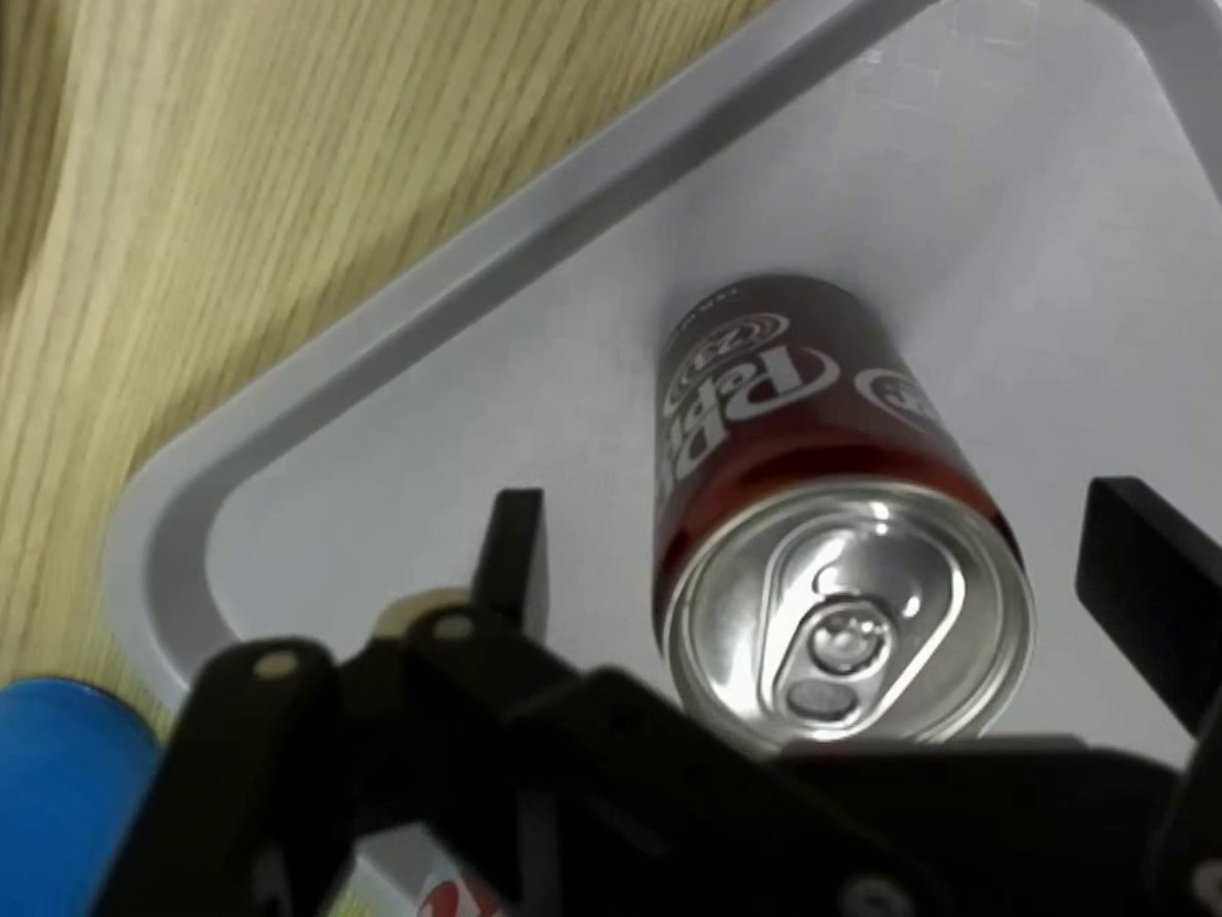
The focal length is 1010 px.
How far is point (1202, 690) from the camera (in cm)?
13.0
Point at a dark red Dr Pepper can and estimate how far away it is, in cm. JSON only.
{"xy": [840, 578], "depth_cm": 14.4}
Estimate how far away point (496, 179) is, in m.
0.23
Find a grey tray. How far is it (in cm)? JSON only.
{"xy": [1005, 131], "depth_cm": 22.1}
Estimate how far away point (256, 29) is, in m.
0.22
